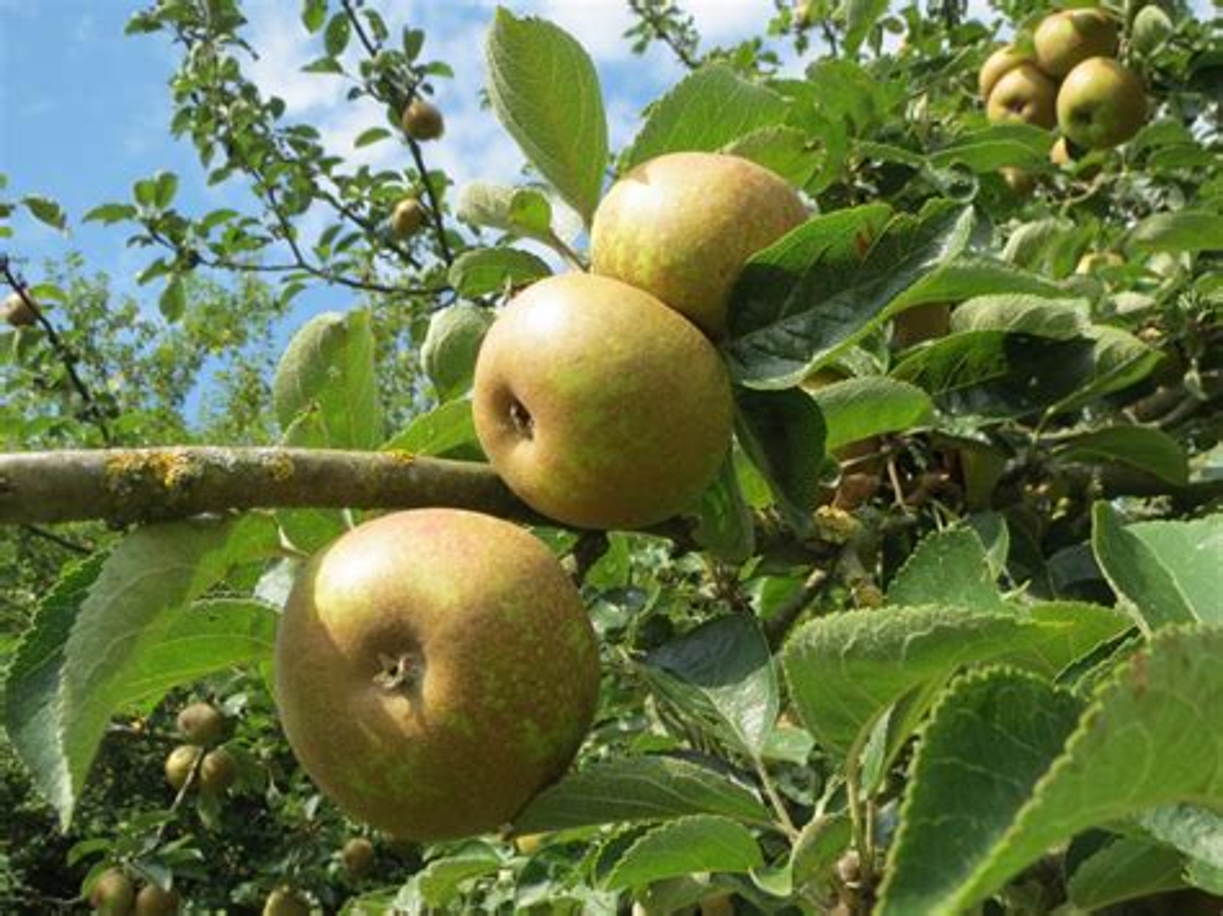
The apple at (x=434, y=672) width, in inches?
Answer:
2.9
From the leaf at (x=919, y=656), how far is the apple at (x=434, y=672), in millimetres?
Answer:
112
